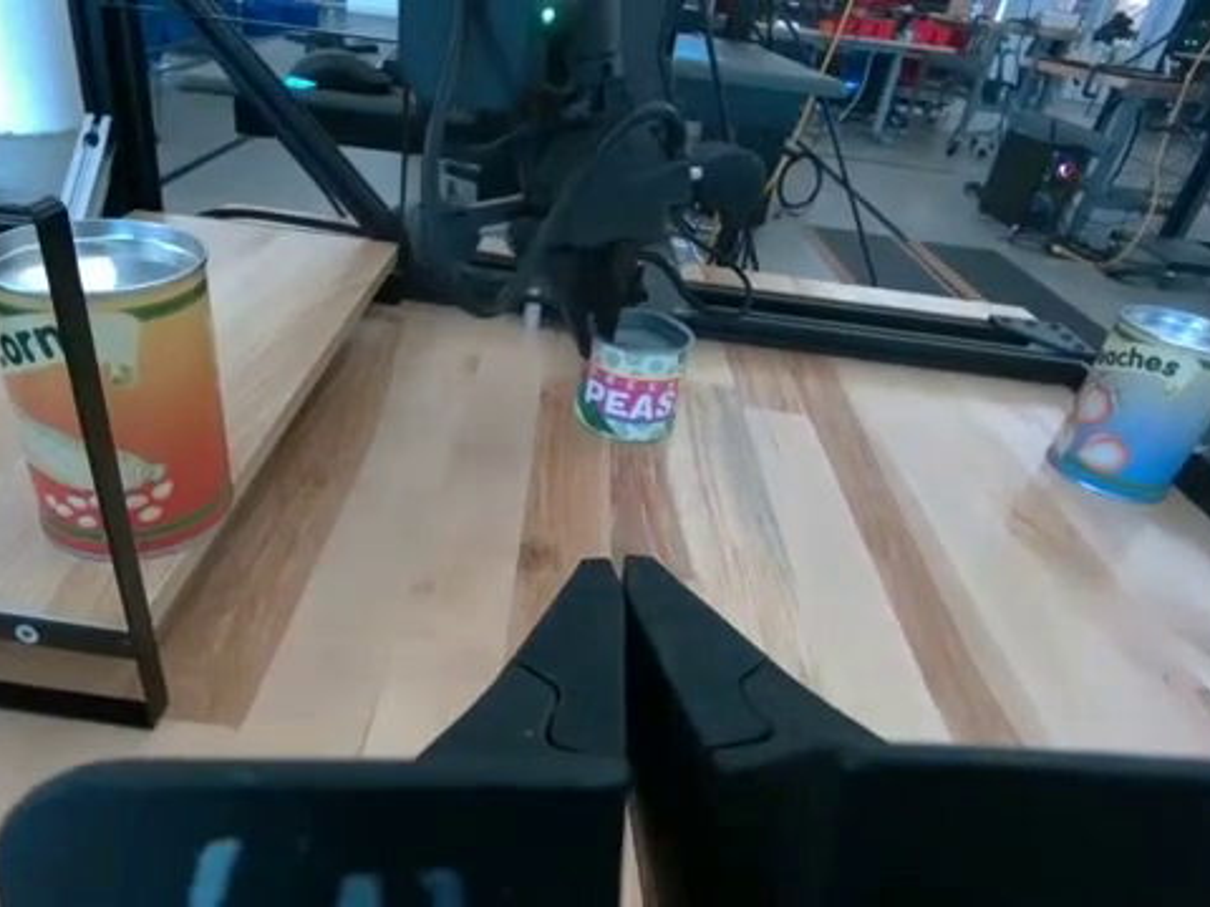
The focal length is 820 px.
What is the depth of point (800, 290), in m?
0.702
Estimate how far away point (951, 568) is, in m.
0.409
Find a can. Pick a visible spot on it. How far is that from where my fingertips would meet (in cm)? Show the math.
Where the fingertips would meet: pixel (602, 600), depth ≈ 10.9 cm
Can: pixel (1168, 364), depth ≈ 44.4 cm
Forward = object depth - fingertip depth = 44.4 - 10.9 = 33.5 cm
Right of the fingertips ≈ 34.4 cm
Down from the fingertips ≈ -7.2 cm
Distance = sqrt(forward^2 + right^2 + down^2) = sqrt(33.5^2 + 34.4^2 + (-7.2)^2) = 48.6 cm
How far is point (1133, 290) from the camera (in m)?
3.623
